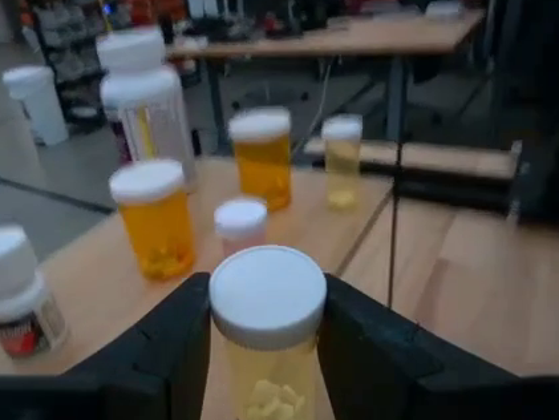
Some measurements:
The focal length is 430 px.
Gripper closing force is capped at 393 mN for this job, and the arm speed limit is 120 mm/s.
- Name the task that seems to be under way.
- picking up a pill bottle
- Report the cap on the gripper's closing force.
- The gripper's closing force is capped at 393 mN.
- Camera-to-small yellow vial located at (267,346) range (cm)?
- Somewhere near 9.5 centimeters.
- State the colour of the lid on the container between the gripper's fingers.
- white
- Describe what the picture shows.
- A dark two-fingered gripper is around a white-capped container, with several other bottles standing on a wooden table behind it.
